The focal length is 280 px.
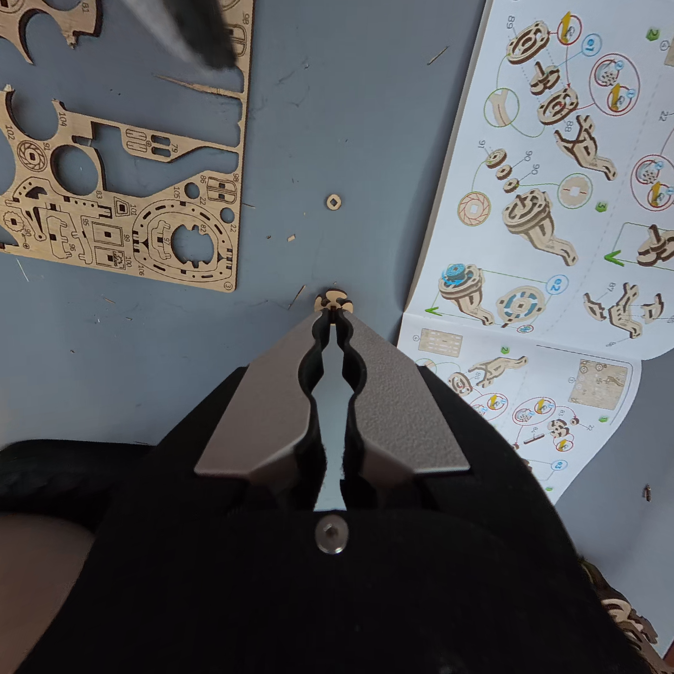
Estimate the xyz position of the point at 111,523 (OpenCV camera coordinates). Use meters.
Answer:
(-0.044, 0.036, 0.055)

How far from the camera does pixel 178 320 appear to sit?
174mm

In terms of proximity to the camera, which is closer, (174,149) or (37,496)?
(174,149)

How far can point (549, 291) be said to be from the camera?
0.463 feet

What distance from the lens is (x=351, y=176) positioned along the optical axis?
5.63 inches

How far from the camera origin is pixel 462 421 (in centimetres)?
7.6

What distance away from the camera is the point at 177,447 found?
0.070 metres

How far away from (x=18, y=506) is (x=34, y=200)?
0.719 feet

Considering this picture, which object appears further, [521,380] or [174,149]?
[521,380]

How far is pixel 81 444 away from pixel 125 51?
9.42 inches

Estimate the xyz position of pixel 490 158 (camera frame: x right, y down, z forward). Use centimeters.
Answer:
(6.9, -8.1, 12.7)

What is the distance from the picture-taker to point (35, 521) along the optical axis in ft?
0.675

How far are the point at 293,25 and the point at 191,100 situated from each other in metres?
0.057

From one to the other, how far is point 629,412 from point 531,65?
199 mm

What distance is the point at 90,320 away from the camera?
0.177m

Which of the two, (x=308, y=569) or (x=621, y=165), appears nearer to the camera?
(x=308, y=569)

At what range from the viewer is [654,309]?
0.139 meters

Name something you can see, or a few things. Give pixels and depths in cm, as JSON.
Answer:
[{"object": "laser-cut wooden sheet", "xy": [120, 218], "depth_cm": 14.9}, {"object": "open booklet", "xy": [547, 218], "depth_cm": 13.1}, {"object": "tiny wooden washer", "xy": [332, 202], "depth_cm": 14.8}]
